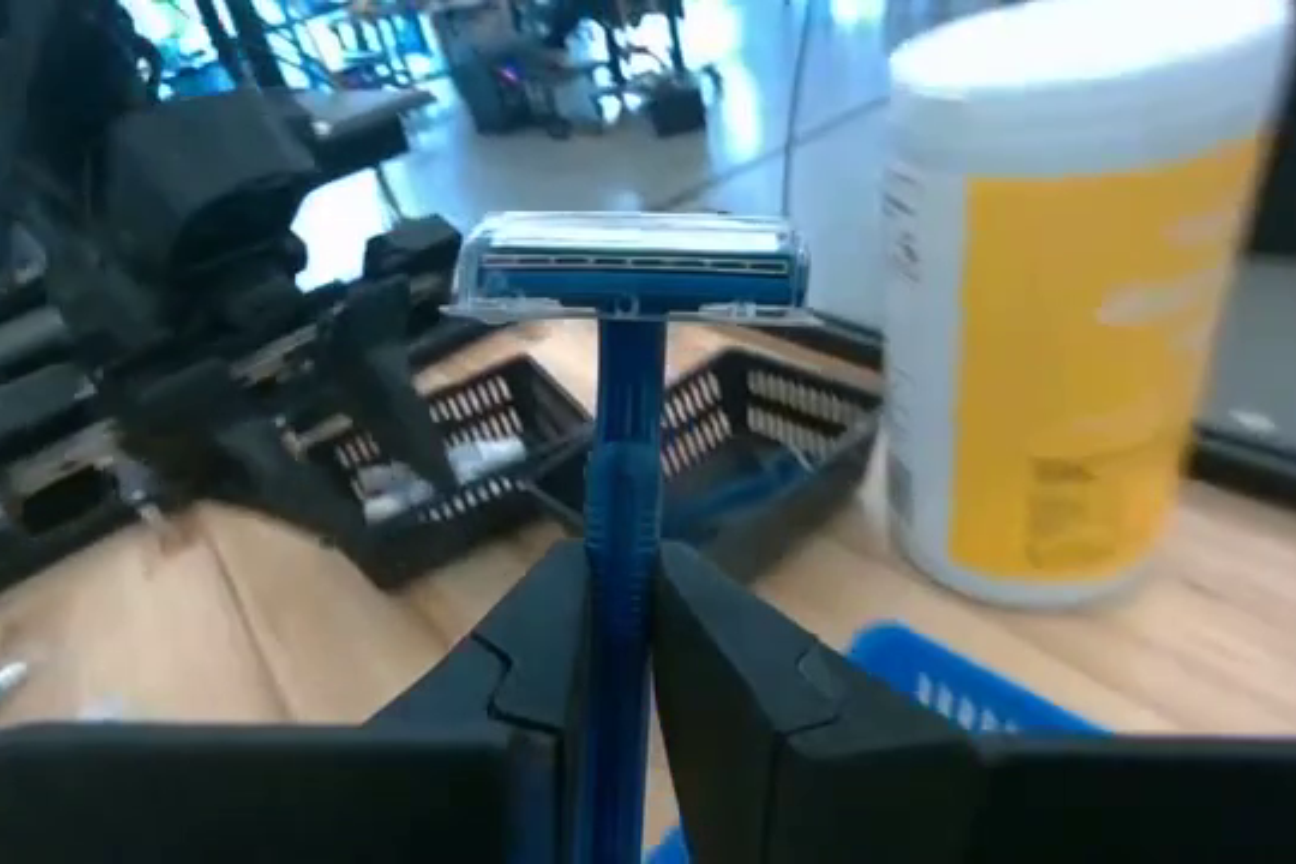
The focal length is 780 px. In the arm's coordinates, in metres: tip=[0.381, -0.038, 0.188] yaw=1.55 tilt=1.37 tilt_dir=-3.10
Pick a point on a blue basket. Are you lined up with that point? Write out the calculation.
Blue basket: pixel (903, 658)
Going straight down, the gripper lands at: (632, 568)
Error right in the image ≈ 0.069 m
Error up in the image ≈ 0.097 m, after correcting for the viewing angle (in raw pixels, the point is below the landing spot)
Image right, in the arm's axes = (cos(yaw), sin(yaw)) = (cos(1.55), sin(1.55)) = (0.021, 1.000)
Image up, in the arm's axes = (-sin(yaw), cos(yaw)) = (-1.000, 0.021)
Move = error right × image right + error up × image up = 0.069 × (0.021, 1.000) + 0.097 × (-1.000, 0.021) = (-0.096, 0.071) m
New position = tip + move = (0.381, -0.038) + (-0.096, 0.071) = (0.285, 0.033) m
Length of the move = √((-0.096)² + 0.071²) = 0.119 m
Lined up (within 0.02 m)? 0.119 ≥ 0.02, so no
